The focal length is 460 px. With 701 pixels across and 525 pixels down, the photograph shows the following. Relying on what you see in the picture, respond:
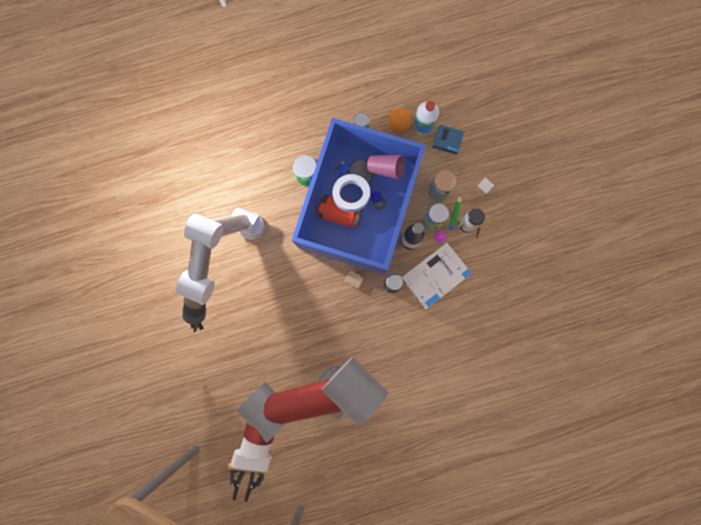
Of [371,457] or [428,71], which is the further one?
[428,71]

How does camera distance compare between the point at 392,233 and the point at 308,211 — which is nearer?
the point at 308,211

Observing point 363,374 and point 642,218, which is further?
point 642,218

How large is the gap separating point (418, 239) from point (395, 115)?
17.40 inches

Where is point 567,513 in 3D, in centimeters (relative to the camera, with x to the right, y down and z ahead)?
(67.3, 77.9, 143.6)

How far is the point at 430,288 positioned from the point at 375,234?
255mm

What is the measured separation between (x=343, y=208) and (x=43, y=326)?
3.511ft

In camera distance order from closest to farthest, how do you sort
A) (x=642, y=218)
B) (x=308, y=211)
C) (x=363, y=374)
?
(x=363, y=374), (x=308, y=211), (x=642, y=218)

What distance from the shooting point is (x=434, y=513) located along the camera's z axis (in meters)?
1.442

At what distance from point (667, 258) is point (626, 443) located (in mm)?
611

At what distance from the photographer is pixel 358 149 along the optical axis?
157.9 cm

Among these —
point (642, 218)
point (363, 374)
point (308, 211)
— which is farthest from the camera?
point (642, 218)

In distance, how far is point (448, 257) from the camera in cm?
150.4

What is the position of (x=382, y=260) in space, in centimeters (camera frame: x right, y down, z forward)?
(10.6, -0.7, 153.4)

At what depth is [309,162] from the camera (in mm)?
1479

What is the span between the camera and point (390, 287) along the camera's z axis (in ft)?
4.568

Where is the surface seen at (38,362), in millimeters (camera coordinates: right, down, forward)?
(-1024, 329, 1517)

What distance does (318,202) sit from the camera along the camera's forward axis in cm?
156.1

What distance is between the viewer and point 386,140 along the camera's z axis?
1429 mm

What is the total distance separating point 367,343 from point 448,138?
2.405 ft

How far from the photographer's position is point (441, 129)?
1556 mm

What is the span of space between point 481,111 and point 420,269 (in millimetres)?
592

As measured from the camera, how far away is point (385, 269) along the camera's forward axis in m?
1.377
